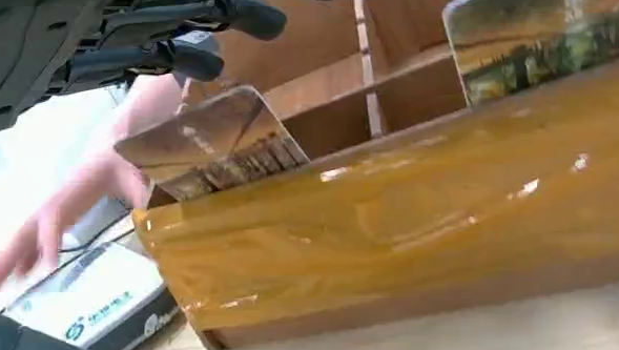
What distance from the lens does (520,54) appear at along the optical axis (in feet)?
0.392

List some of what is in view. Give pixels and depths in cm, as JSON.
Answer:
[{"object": "box", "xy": [452, 222], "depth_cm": 14.5}, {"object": "picture card", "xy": [214, 142], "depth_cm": 14.3}]

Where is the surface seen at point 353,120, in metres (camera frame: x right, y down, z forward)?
(0.016, -0.020, 0.170)

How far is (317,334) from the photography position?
0.178 metres

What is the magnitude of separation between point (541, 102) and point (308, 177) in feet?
0.230

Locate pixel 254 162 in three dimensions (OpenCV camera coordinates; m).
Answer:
(-0.019, -0.004, 0.151)

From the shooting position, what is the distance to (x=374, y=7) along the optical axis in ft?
0.750

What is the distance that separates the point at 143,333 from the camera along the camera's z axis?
0.724ft

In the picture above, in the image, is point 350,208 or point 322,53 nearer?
point 350,208

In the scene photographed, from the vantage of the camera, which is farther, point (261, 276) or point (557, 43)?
point (261, 276)

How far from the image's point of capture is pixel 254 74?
0.904 ft

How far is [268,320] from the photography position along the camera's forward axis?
177mm

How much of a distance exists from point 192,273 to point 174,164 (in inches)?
1.84

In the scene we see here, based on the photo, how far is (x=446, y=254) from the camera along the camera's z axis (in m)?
0.150

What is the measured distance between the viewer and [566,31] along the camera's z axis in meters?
0.115

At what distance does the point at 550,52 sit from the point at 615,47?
1.6cm

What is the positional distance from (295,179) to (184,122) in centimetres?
4.1

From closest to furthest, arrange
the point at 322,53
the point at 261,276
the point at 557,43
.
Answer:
the point at 557,43 < the point at 261,276 < the point at 322,53
